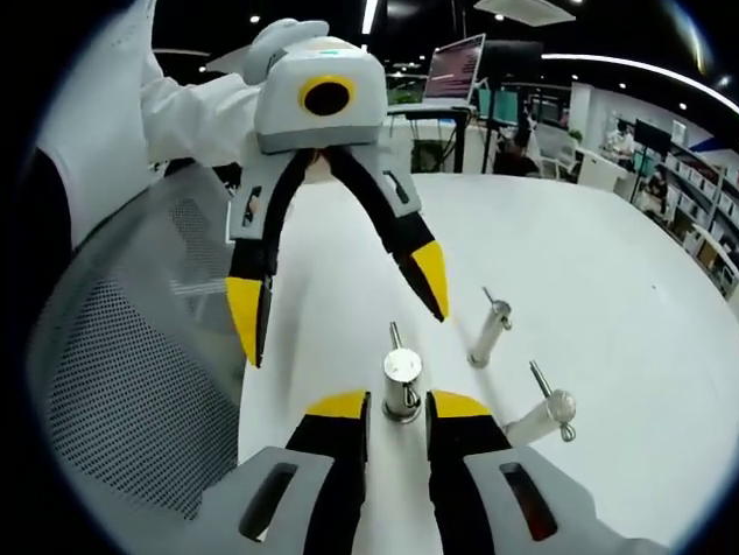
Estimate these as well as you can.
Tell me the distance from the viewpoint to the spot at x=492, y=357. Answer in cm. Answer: 17.8
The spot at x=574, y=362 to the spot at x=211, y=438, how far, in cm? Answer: 32.6
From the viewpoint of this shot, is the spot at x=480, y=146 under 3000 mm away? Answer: Yes
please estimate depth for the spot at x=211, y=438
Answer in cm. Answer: 14.3
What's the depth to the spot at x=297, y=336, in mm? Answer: 212
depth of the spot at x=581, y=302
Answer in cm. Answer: 20.7
